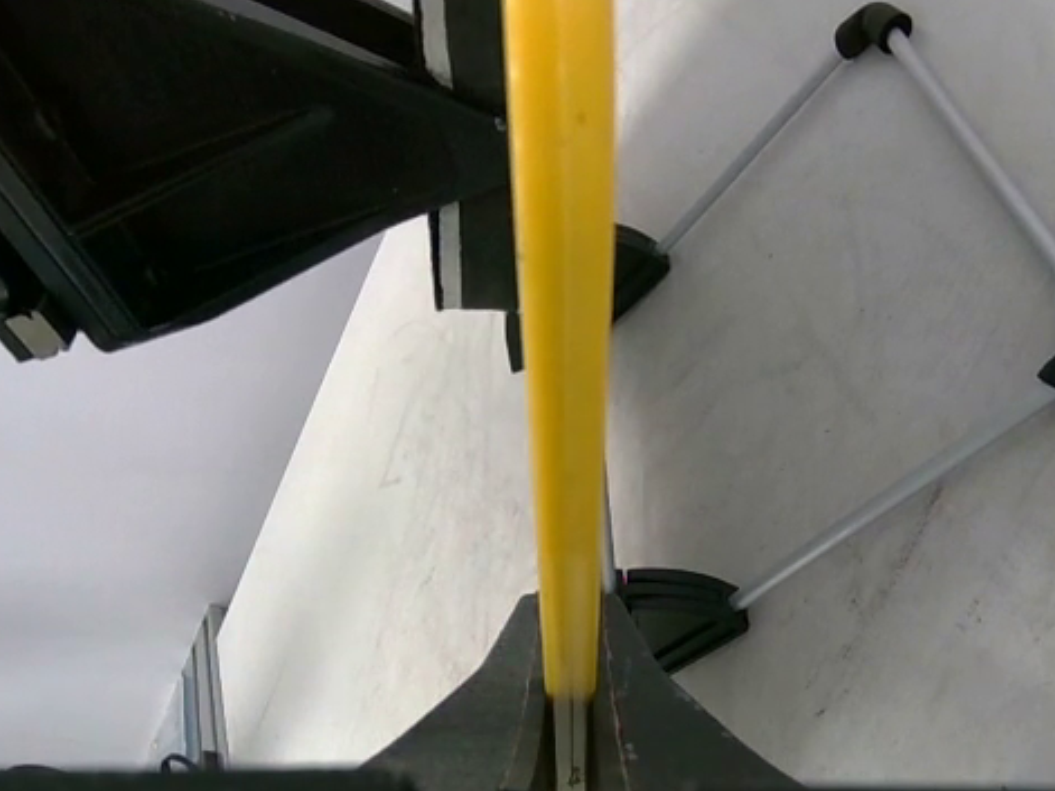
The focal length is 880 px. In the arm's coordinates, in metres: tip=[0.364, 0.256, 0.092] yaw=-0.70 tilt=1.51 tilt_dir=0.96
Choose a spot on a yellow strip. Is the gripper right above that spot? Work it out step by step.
Yellow strip: at (556, 5)
Where the gripper would land: (871, 716)
Error right in the picture ~ 0.086 m, after correcting for the viewing angle (in raw pixels, the point is left of the landing spot)
Error up in the picture ~ -0.011 m, after correcting for the viewing angle (in raw pixels, the point is above the landing spot)
Picture right, in the arm's axes = (cos(yaw), sin(yaw)) = (cos(-0.70), sin(-0.70)) = (0.765, -0.644)
Picture up, in the arm's axes = (-sin(yaw), cos(yaw)) = (0.644, 0.765)
Move = error right * picture right + error up * picture up = 0.086 * (0.765, -0.644) + (-0.011) * (0.644, 0.765) = (0.059, -0.064) m
New position = tip + move = (0.364, 0.256) + (0.059, -0.064) = (0.423, 0.192) m
Length of the move = sqrt(0.059**2 + (-0.064)**2) = 0.087 m
Lined up (within 0.02 m)? 0.087 >= 0.02, so no
